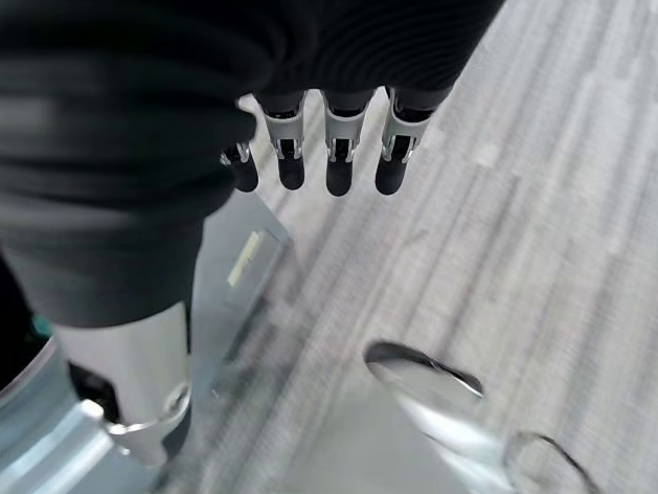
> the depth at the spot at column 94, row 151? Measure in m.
0.042
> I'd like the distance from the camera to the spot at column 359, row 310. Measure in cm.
55.6
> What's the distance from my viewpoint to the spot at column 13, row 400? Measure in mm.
265
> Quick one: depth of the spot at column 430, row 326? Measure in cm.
55.0
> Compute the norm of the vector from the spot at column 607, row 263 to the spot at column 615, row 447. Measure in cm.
27.3
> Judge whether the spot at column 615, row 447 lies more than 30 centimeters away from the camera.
yes
